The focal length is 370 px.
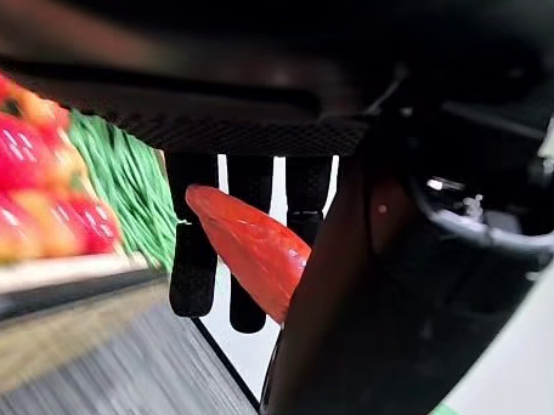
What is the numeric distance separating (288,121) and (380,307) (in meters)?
0.037

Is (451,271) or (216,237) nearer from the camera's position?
(451,271)

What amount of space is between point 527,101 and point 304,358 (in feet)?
0.182

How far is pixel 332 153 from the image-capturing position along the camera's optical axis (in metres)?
0.094

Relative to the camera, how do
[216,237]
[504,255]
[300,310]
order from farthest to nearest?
[216,237], [300,310], [504,255]

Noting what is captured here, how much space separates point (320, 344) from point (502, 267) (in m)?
0.032

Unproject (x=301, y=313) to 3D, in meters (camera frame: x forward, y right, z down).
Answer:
(0.069, 0.005, 0.021)

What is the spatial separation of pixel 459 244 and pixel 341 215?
0.019 meters

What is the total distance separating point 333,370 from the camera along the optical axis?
65mm

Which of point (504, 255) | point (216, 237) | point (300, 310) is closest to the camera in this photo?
point (504, 255)

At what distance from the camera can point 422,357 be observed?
0.193 feet

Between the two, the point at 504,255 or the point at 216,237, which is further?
the point at 216,237

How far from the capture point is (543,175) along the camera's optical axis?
0.180 feet

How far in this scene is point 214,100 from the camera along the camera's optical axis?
2.43 inches

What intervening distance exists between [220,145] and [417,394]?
71 millimetres

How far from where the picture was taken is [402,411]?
0.066 meters

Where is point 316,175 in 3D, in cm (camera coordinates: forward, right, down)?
(14.3, 1.6, -1.2)

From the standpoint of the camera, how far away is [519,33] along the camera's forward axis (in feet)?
0.151

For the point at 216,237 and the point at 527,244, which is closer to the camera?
the point at 527,244

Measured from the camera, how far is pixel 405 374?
0.202 feet

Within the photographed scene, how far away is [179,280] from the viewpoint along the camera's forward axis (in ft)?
0.480

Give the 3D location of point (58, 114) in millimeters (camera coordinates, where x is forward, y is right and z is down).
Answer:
(394, -220, -93)

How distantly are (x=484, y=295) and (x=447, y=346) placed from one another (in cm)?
1.1
